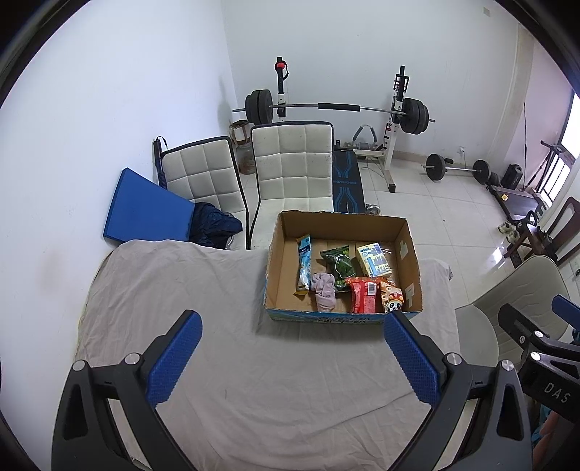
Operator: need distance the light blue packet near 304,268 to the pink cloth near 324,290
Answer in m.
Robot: The distance is about 0.082 meters.
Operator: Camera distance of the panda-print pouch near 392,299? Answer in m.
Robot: It's about 0.460 meters away.
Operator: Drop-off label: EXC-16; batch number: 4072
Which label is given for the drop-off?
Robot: EXC-16
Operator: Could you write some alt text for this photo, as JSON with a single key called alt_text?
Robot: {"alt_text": "An open cardboard box of colourful packets on a grey cloth, with black and blue gripper arms in front and a barbell on a rack behind."}
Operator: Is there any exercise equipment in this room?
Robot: Yes, there is.
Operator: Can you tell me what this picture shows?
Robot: Robot gripper arms reach over a cloth-covered table holding an open cardboard box of packets, with chairs and weightlifting gear in the room behind.
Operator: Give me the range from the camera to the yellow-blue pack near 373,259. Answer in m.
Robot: Approximately 0.515 meters.
